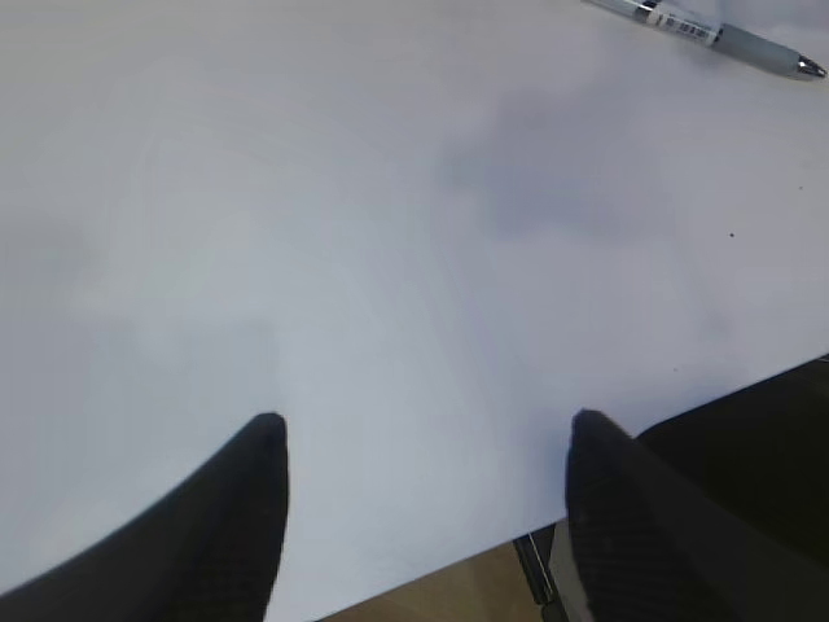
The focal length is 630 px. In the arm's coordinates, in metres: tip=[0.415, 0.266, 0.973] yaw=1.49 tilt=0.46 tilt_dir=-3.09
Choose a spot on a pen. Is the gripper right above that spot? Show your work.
Pen: pixel (727, 36)
Going straight down, the gripper lands at: (447, 387)
Offset right in the image ≈ 0.135 m
Offset up in the image ≈ 0.171 m
Image right, in the arm's axes = (cos(yaw), sin(yaw)) = (cos(1.49), sin(1.49)) = (0.081, 0.997)
Image up, in the arm's axes = (-sin(yaw), cos(yaw)) = (-0.997, 0.081)
Move = offset right × image right + offset up × image up = 0.135 × (0.081, 0.997) + 0.171 × (-0.997, 0.081) = (-0.160, 0.148) m
New position = tip + move = (0.415, 0.266) + (-0.160, 0.148) = (0.255, 0.414) m
Length of the move = √((-0.160)² + 0.148²) = 0.218 m
Lined up (within 0.02 m)? 0.218 ≥ 0.02, so no
